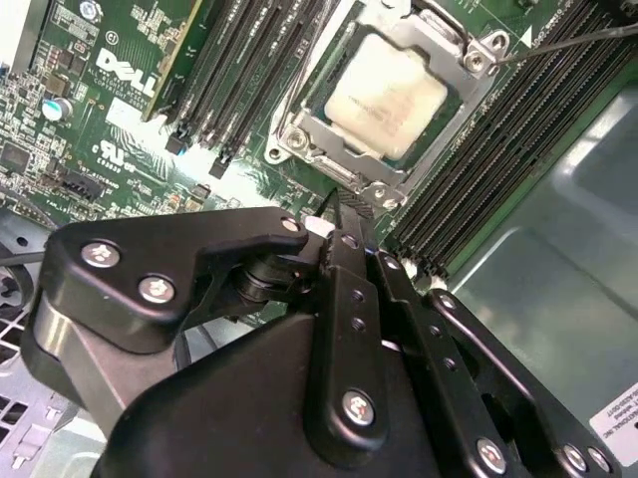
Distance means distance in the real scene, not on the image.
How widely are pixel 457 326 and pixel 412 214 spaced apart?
99mm

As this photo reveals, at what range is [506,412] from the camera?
0.327 feet

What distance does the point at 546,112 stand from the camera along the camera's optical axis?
0.600 ft

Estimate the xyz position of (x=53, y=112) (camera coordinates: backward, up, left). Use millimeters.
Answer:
(-170, 54, 115)

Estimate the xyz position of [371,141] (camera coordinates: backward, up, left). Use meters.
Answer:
(-0.182, 0.043, -0.025)

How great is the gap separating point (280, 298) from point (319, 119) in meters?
0.095

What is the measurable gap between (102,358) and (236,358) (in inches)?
0.89

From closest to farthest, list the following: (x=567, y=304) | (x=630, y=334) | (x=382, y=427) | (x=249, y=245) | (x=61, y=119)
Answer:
1. (x=382, y=427)
2. (x=249, y=245)
3. (x=630, y=334)
4. (x=567, y=304)
5. (x=61, y=119)

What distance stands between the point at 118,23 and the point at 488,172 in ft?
0.594

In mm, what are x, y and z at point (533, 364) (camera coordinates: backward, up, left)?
(-157, -52, -87)

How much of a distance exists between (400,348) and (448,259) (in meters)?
0.130

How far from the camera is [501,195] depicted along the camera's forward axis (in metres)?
0.202

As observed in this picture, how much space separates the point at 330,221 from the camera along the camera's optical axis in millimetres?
154

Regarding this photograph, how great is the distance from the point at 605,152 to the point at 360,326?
16.6 centimetres

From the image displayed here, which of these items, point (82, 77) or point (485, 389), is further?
point (82, 77)

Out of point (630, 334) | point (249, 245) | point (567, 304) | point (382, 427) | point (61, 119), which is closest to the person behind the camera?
point (382, 427)

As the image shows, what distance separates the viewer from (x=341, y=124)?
0.583 ft

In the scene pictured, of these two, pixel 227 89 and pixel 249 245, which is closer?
pixel 249 245

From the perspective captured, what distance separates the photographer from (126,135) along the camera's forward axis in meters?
0.183

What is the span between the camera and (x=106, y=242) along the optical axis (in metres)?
0.075

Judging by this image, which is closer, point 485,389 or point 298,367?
point 298,367

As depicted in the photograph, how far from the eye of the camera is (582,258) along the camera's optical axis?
161 mm

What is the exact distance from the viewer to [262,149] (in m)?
0.189
